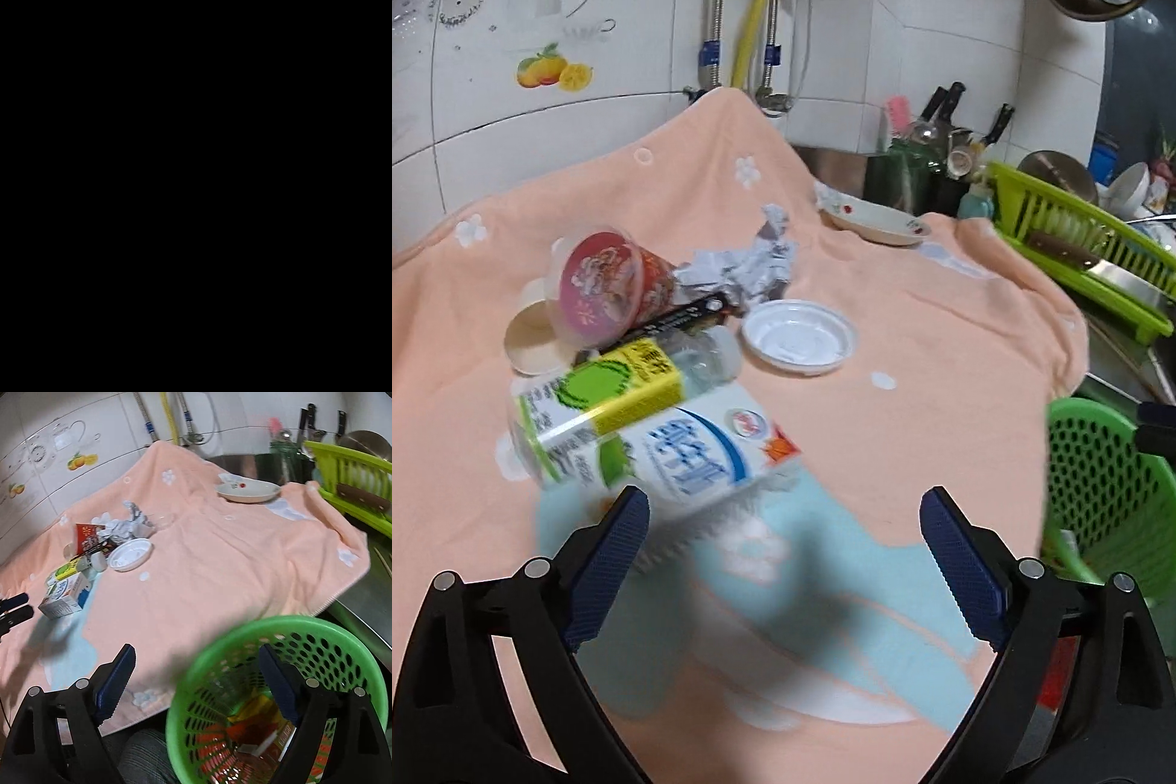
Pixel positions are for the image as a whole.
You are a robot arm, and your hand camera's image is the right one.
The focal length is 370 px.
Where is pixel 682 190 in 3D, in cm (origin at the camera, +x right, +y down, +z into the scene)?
(-12.8, -25.1, 40.4)

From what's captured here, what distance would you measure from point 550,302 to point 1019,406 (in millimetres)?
391

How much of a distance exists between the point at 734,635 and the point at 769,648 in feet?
0.06

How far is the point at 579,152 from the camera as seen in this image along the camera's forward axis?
31.8 centimetres

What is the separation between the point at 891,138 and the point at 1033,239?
0.36 m

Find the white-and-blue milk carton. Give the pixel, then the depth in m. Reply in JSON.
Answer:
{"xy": [698, 465], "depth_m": 0.176}

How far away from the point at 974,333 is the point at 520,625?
405 millimetres

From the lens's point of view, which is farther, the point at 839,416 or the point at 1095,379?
the point at 1095,379

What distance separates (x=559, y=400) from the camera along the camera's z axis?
19.0 cm

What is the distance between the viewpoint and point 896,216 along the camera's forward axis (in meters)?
0.59

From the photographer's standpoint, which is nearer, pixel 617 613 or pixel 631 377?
pixel 617 613

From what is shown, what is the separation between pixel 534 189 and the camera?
27.9cm

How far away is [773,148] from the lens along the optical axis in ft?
1.49

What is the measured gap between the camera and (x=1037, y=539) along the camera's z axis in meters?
0.19

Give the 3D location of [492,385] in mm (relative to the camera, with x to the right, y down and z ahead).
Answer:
(-254, -5, 251)

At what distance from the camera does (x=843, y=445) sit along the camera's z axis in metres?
0.24

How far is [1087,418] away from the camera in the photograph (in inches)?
13.62

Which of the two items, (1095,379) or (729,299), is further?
(1095,379)
